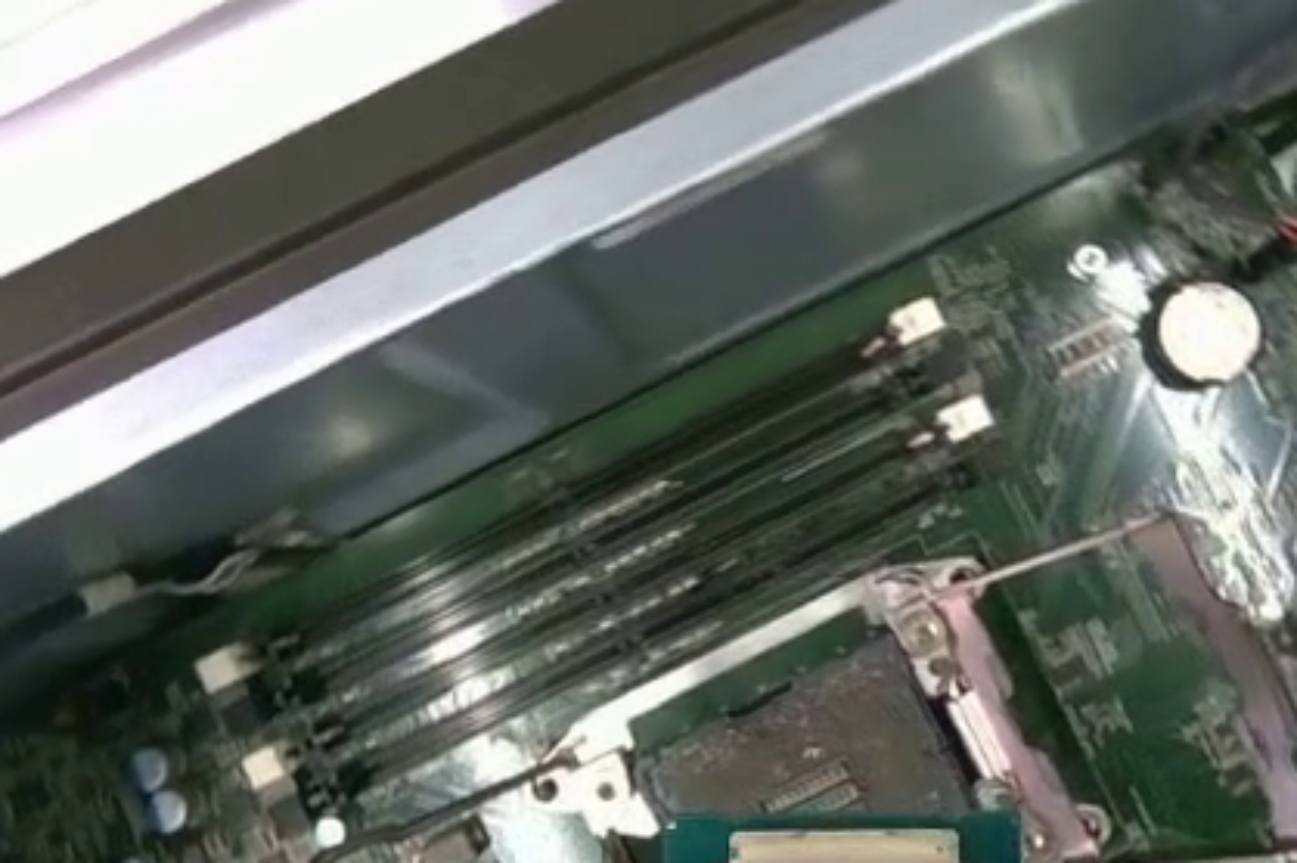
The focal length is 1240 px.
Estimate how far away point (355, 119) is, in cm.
10.0
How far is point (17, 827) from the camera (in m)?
0.250
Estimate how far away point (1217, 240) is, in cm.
25.3
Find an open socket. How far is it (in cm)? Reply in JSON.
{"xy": [792, 765], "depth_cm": 24.7}
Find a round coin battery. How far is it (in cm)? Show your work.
Location: (1208, 324)
Opposite edges: (1137, 335), (1264, 335)
Span in pixels = 1264 − 1137 = 127 px
True span ≈ 2.5 cm
Depth = focal length × true span ÷ span in pixels = 1240 × 2.5 ÷ 127 = 24.4 cm
